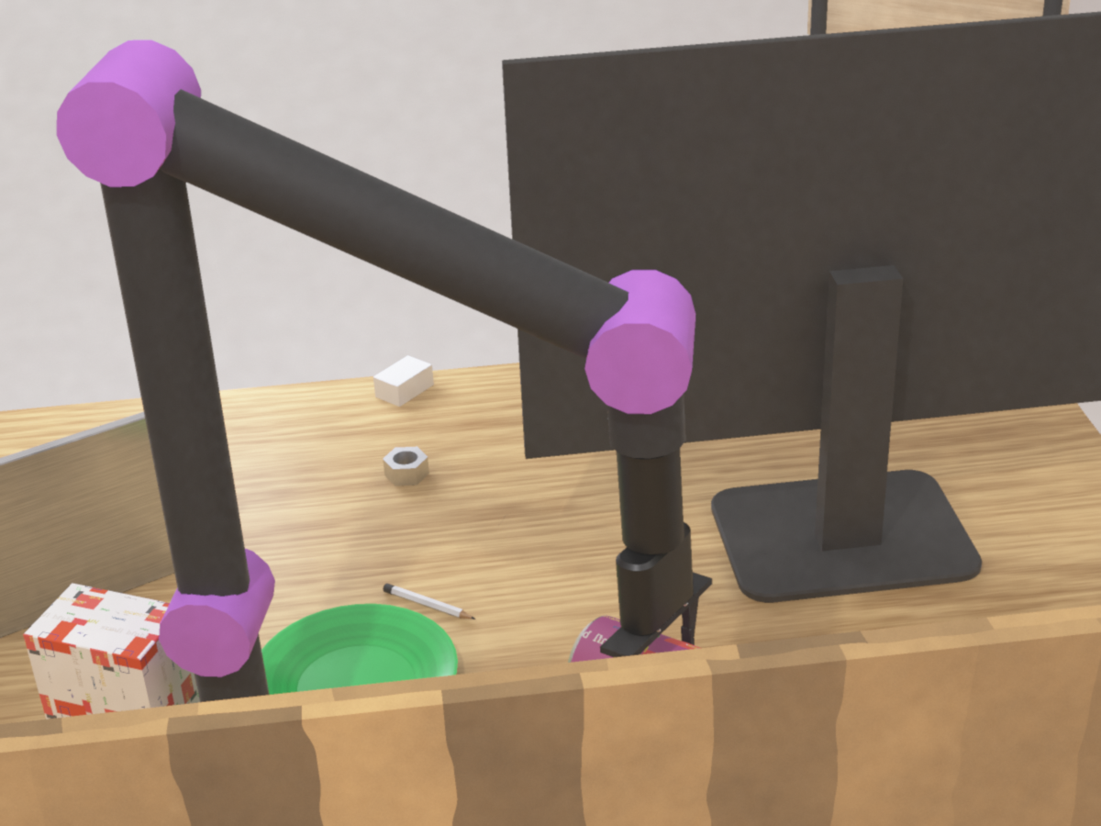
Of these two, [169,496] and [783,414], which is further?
[783,414]

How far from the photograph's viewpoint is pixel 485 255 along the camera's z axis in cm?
97.3

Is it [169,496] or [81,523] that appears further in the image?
[81,523]

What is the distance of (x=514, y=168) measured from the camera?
1.276 meters

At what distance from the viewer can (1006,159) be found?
1.324m

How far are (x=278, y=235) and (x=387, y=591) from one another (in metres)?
2.191

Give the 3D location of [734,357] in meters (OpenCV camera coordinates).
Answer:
(0.156, -0.047, 1.391)

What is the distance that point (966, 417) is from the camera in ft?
5.501

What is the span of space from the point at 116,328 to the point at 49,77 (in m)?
1.530

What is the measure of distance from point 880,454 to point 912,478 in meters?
0.154

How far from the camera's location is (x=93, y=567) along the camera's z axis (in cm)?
144.0

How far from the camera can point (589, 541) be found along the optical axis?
1.522 m

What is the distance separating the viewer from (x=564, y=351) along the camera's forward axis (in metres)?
1.367

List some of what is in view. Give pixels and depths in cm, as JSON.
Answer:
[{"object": "nut", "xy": [405, 466], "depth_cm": 160.4}, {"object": "pencil", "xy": [426, 601], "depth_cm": 144.4}]

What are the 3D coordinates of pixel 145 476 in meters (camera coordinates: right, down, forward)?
(-0.346, 0.055, 1.401)

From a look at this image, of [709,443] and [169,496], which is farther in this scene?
[709,443]

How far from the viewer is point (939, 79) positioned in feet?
4.202

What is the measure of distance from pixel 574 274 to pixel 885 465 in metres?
0.542
